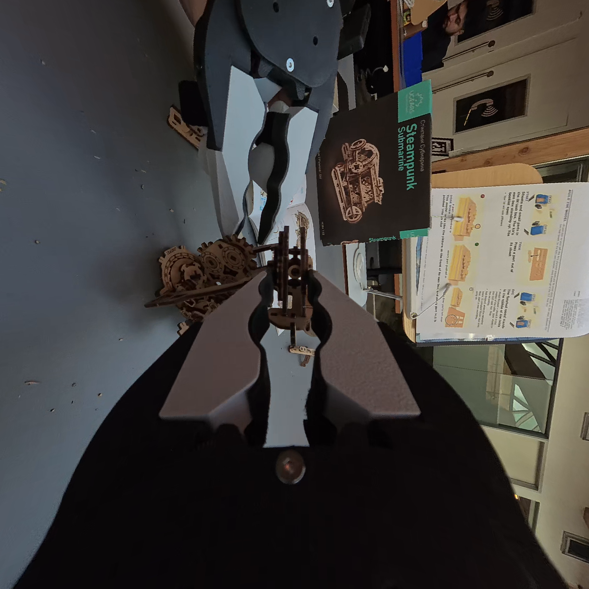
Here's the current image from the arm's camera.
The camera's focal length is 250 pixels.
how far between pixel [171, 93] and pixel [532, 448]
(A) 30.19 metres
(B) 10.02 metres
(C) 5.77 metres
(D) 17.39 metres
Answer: C
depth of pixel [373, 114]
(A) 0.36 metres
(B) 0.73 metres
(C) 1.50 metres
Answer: A
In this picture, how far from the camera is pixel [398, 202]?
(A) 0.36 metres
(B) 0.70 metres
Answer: A
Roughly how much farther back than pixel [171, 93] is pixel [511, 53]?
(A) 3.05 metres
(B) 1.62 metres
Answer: A
